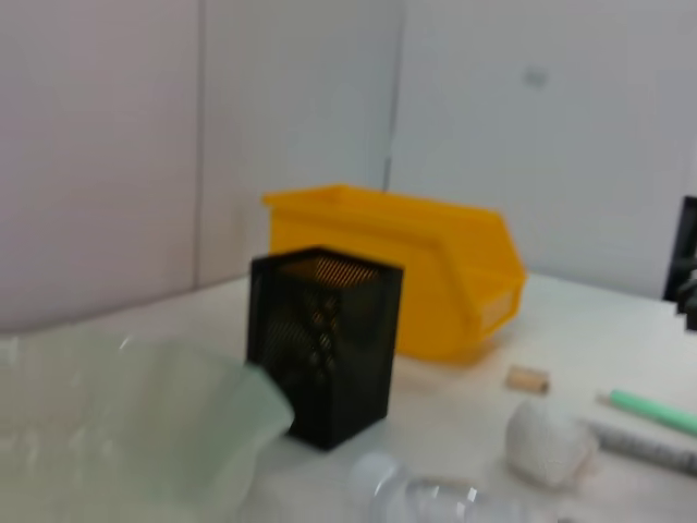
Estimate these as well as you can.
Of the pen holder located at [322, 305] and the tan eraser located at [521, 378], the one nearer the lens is the pen holder.
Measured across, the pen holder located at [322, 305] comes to 10 centimeters.
